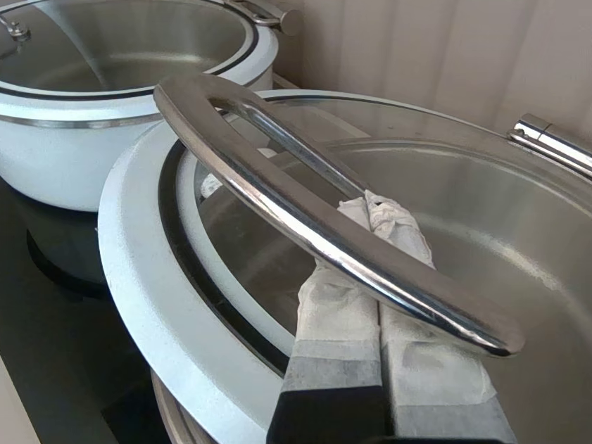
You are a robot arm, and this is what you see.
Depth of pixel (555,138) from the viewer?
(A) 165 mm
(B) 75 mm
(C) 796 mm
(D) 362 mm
D

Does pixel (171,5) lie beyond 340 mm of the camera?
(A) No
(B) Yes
B

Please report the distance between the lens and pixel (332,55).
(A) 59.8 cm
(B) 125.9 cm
A

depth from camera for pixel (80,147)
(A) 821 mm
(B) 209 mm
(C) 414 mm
C

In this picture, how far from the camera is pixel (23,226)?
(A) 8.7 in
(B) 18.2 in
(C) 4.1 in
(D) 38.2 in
B

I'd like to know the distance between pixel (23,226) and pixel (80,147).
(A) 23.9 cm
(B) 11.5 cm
B

